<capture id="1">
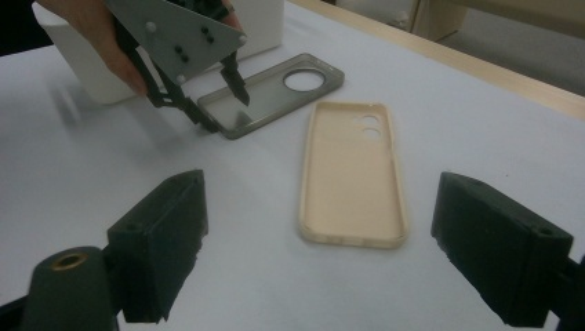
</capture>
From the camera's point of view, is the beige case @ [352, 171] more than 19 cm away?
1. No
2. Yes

2

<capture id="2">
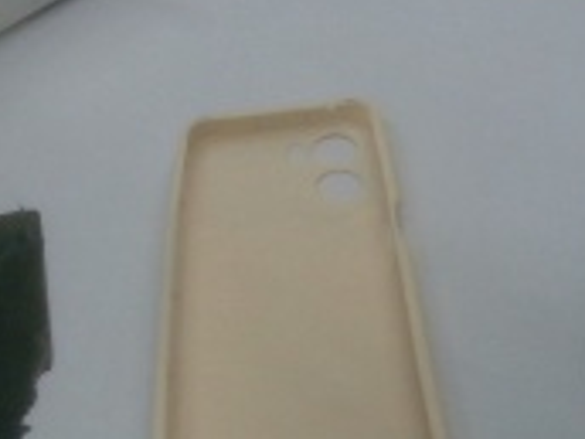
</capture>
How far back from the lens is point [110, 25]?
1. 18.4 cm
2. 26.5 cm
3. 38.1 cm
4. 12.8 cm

3

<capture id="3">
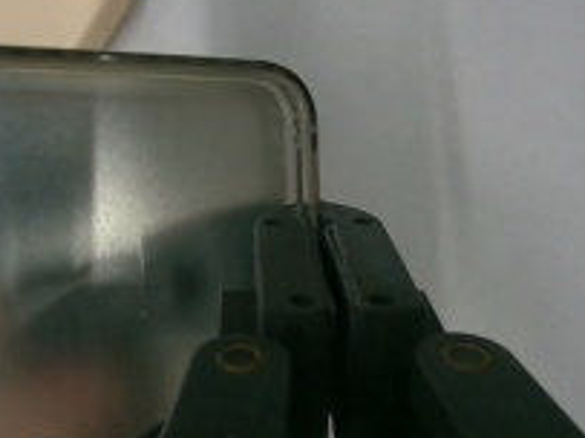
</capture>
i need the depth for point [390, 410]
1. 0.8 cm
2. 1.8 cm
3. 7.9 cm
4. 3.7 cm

3

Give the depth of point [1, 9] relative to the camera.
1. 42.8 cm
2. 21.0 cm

2

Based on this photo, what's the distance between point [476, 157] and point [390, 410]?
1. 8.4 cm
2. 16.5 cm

1

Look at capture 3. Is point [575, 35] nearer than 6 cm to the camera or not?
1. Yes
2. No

2

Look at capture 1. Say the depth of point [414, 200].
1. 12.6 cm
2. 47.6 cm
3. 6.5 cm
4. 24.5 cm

4

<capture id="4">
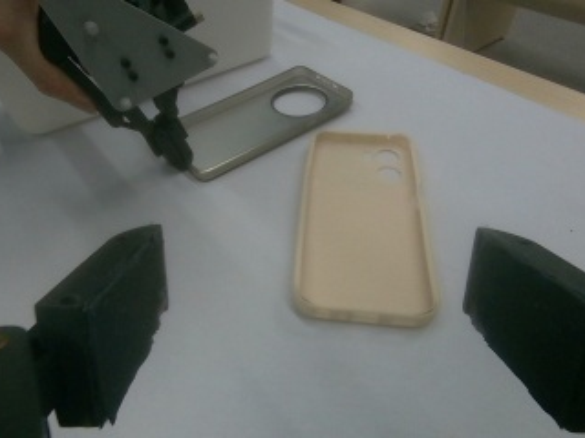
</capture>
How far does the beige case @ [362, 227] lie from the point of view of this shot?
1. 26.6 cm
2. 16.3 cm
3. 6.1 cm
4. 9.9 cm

1

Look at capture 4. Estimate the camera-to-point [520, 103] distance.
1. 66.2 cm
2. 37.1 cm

2

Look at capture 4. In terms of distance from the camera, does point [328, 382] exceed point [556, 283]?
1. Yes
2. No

1

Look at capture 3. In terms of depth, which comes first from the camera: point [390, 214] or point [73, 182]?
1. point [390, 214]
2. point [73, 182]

2

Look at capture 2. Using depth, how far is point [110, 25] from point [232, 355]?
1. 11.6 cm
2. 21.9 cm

2

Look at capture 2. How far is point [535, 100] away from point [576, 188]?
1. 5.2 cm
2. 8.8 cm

1

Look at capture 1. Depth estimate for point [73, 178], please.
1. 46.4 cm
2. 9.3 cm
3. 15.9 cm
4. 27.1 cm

4

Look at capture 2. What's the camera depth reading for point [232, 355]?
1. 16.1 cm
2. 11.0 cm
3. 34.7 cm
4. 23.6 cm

4

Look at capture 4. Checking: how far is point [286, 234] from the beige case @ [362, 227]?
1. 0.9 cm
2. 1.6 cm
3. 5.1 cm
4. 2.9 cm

3

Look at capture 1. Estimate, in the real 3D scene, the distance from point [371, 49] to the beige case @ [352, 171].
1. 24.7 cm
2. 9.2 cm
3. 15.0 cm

1

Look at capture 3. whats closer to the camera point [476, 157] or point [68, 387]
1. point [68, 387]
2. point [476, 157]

1

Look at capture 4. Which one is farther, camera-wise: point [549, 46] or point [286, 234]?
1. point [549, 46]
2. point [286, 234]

1

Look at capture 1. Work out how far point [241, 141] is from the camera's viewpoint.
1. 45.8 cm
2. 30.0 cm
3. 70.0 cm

2

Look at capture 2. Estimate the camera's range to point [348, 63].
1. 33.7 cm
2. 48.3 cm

1

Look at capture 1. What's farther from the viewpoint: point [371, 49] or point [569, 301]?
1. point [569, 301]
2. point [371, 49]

2

